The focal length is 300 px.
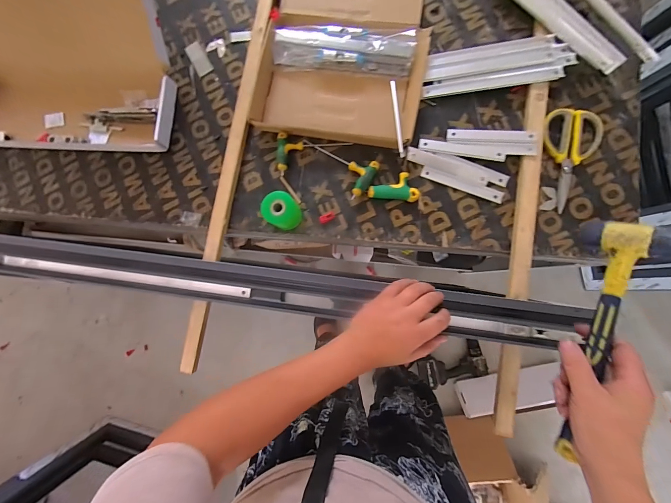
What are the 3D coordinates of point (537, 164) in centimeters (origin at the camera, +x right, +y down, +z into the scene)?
(32.3, -13.9, 48.6)

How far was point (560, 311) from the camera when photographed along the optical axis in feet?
1.31

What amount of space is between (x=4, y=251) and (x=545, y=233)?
91.5 cm

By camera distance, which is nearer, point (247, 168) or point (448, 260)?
point (247, 168)

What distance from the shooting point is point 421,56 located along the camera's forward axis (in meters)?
0.52

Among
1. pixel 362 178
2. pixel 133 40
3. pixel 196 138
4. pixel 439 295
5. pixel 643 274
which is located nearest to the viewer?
pixel 439 295

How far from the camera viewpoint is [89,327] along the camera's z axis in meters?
1.44

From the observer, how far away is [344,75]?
0.55 metres

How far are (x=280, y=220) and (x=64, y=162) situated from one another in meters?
0.48

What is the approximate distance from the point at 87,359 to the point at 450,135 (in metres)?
1.91

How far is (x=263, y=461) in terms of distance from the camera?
1.391ft

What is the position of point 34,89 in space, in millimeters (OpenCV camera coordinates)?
(-674, -362, 679)

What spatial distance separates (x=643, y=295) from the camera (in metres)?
1.25

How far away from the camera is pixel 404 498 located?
1.110 ft

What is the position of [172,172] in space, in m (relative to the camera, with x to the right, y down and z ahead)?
(-0.305, -0.149, 0.569)

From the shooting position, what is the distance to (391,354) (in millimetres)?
390

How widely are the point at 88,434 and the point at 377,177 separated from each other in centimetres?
159.6

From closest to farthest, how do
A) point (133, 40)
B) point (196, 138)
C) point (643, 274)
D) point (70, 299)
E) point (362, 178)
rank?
point (362, 178)
point (196, 138)
point (133, 40)
point (643, 274)
point (70, 299)

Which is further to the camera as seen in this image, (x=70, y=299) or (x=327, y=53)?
(x=70, y=299)

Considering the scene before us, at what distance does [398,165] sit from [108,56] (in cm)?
79.3

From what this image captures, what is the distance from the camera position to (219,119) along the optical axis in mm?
570

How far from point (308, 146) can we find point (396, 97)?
0.17 m

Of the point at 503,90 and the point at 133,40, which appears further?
the point at 133,40
